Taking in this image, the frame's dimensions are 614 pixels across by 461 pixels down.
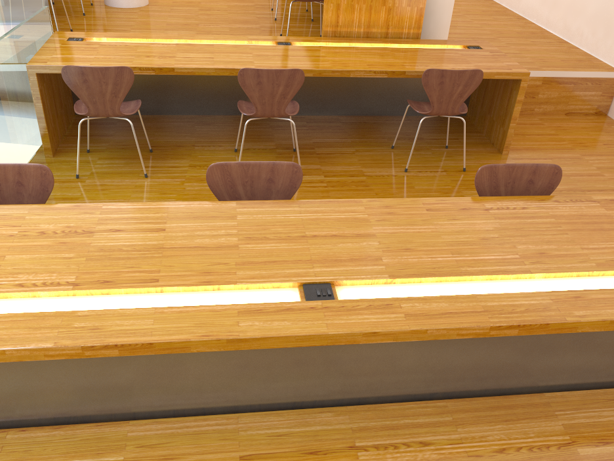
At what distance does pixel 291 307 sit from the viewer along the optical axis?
1.74 m

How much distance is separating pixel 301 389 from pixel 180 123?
3.01 m

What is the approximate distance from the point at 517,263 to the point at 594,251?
32 centimetres

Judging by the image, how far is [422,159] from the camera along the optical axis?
160 inches

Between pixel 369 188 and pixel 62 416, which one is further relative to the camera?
pixel 369 188

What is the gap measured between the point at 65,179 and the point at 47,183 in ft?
4.51

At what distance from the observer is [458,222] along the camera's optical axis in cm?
221

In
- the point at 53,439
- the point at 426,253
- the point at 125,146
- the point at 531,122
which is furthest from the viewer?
the point at 531,122

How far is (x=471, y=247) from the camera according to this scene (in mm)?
2074

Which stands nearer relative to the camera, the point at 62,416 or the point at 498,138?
the point at 62,416

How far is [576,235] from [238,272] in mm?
1272

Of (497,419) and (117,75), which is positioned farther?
(117,75)

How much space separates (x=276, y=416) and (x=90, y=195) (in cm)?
214

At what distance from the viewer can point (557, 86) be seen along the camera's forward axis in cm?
480

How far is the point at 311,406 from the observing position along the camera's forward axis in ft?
6.04

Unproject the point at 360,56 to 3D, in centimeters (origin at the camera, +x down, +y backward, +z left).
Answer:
(-118, -396, -36)

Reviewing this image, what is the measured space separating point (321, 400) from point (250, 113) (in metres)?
2.14

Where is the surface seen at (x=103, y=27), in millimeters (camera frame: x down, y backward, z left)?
(-1755, -5046, 1761)

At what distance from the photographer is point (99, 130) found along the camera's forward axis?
4162mm

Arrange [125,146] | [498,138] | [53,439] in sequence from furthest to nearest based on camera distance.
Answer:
[498,138]
[125,146]
[53,439]

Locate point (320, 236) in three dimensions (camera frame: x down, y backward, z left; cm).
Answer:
(2, -208, -5)

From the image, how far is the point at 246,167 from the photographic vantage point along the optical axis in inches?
92.3

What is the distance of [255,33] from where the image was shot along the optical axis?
5160 mm
